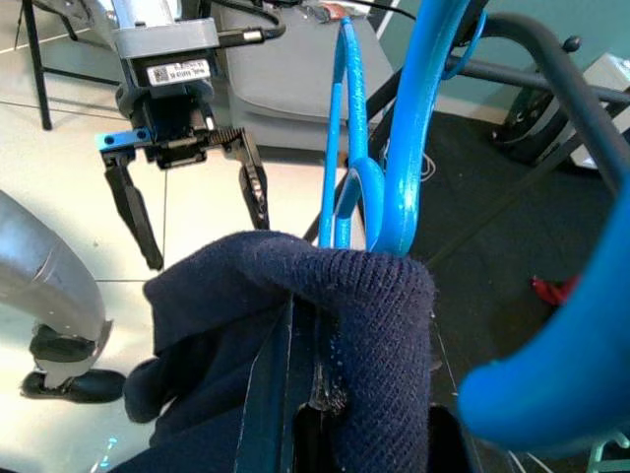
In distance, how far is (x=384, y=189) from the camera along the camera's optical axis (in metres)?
0.073

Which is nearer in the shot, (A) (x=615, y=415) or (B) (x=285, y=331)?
(A) (x=615, y=415)

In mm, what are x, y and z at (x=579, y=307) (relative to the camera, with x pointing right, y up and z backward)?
(44, -13, -66)

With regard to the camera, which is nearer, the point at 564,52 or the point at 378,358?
the point at 378,358

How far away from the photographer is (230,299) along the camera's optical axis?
12.4 cm

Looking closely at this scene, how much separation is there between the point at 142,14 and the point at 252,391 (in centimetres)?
23.8

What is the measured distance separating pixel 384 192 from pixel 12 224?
0.421 meters

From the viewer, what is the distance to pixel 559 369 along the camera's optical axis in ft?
0.216

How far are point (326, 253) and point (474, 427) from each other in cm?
3.9

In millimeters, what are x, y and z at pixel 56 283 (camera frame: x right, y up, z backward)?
(-285, -56, -438)

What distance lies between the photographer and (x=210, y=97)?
0.940 feet

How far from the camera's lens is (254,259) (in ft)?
0.309

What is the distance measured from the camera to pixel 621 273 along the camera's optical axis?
6.2 cm

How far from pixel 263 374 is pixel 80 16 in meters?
0.373

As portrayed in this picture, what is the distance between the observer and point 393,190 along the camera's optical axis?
7.0 cm

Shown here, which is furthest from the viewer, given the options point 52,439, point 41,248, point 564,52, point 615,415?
point 52,439

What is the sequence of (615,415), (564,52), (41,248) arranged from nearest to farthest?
(615,415), (564,52), (41,248)

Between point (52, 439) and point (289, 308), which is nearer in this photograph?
point (289, 308)

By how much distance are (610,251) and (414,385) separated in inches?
1.53

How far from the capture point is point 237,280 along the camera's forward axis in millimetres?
116

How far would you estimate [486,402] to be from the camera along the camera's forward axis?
7.7 cm

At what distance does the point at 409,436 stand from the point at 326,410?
0.044ft

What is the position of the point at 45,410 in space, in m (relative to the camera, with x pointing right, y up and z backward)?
(-0.516, -0.342, -0.762)
